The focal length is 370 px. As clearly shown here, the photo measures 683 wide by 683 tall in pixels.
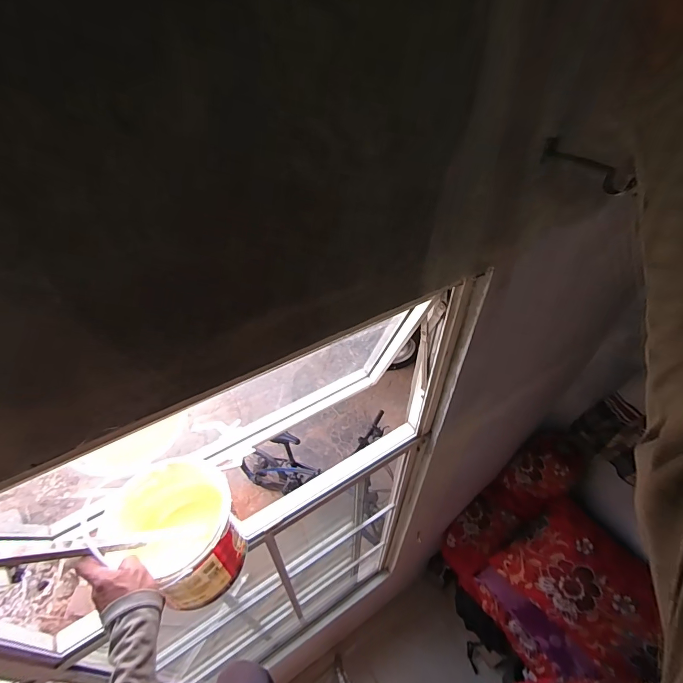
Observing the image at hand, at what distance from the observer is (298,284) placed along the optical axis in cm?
35.8

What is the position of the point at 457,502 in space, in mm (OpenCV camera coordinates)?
(510, 708, 1634)

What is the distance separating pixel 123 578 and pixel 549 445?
135.9cm

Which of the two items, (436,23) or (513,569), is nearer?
(436,23)

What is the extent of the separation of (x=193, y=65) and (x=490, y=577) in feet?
6.148

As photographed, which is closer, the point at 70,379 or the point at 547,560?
the point at 70,379

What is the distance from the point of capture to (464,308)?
0.603 m

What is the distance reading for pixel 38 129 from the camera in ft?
0.644

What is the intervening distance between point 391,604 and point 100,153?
241.1 centimetres

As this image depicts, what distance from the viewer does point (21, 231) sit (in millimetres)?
218

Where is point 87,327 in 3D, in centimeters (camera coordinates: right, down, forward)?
(-18.2, -1.0, 26.5)

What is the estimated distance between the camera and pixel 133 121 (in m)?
0.218

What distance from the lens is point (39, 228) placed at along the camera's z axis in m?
0.221

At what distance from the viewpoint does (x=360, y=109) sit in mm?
293

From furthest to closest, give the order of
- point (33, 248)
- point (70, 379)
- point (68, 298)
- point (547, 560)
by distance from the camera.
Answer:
point (547, 560)
point (70, 379)
point (68, 298)
point (33, 248)

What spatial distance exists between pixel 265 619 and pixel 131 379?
1225 mm

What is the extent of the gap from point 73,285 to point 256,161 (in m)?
0.152

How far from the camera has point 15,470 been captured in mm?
304

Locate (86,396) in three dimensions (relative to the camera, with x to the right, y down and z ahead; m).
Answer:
(-0.202, 0.044, 0.292)

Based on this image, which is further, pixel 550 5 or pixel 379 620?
pixel 379 620

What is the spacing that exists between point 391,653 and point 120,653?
2085 mm

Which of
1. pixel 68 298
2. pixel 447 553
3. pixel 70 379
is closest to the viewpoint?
pixel 68 298

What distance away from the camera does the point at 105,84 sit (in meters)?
0.203
